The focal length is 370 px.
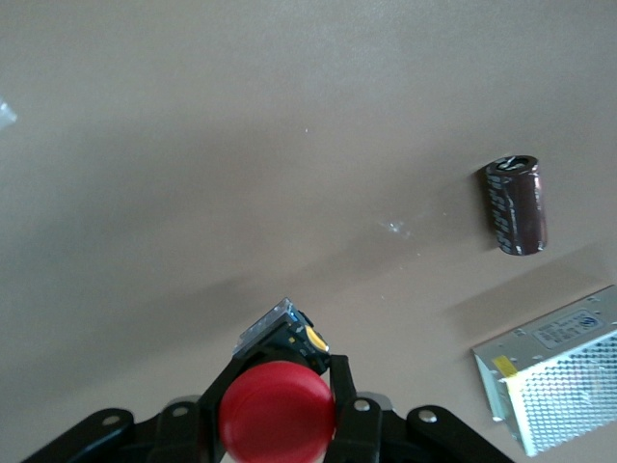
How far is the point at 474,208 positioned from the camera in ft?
0.860

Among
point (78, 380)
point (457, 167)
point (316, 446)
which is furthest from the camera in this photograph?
point (78, 380)

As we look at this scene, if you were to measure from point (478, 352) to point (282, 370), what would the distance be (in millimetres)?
243

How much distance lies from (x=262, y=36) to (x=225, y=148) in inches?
2.54

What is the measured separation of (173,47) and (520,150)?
0.225 metres

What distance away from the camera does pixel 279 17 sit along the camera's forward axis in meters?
0.199

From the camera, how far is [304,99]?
217mm

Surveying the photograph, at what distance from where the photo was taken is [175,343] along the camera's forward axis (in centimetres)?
26.9

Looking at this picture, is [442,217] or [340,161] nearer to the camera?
[340,161]

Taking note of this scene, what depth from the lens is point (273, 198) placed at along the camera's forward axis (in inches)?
9.36

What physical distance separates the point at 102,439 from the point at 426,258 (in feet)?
0.739

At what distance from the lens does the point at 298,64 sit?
0.687 feet

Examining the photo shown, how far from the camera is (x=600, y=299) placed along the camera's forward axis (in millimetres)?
309

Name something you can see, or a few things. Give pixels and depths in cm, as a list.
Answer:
- red button (278,413): 12.4 cm

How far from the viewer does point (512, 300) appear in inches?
11.82

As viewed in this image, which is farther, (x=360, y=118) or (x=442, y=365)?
(x=442, y=365)

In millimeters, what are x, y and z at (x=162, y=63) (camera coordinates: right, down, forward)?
(-80, -93, 199)

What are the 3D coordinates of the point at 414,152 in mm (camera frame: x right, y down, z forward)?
(66, -53, 240)
